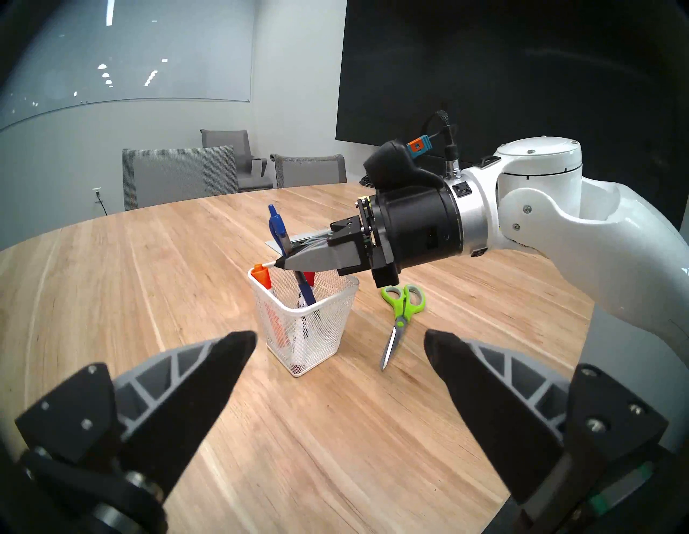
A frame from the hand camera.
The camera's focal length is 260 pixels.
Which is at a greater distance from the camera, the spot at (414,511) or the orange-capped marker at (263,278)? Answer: orange-capped marker at (263,278)
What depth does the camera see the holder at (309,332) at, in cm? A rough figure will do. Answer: 26
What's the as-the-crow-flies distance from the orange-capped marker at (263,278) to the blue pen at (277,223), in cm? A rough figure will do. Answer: 7
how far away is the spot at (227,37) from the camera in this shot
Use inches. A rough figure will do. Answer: 78
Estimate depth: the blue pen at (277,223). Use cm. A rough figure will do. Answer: 25
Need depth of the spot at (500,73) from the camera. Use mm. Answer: 836
